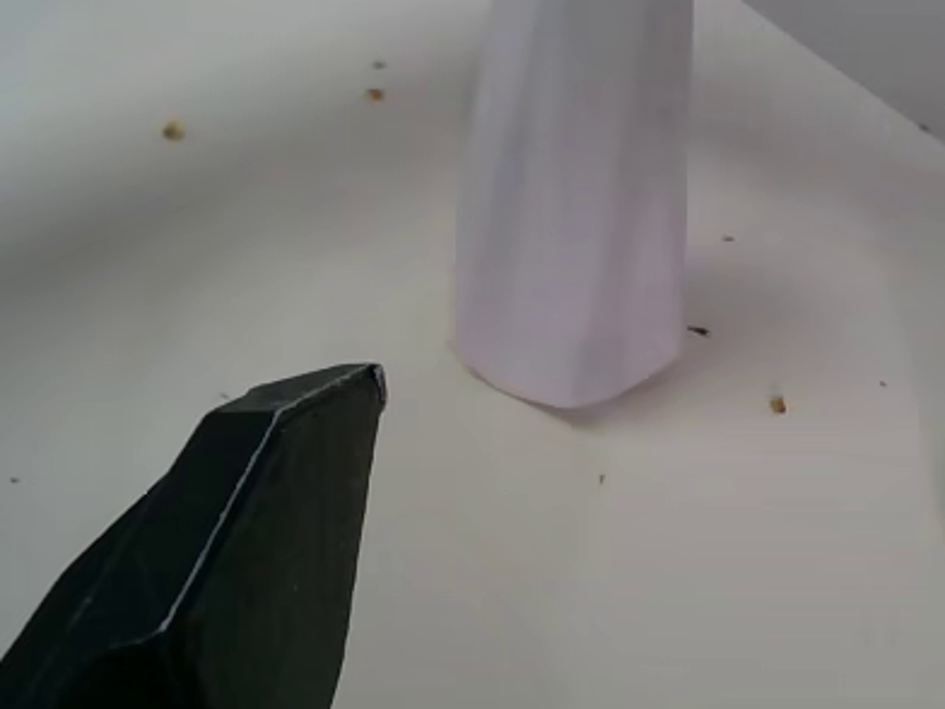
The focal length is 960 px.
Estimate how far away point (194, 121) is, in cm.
37.7
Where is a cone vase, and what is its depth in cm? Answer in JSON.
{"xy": [574, 170], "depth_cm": 24.3}
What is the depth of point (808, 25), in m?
0.491
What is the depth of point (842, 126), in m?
0.436
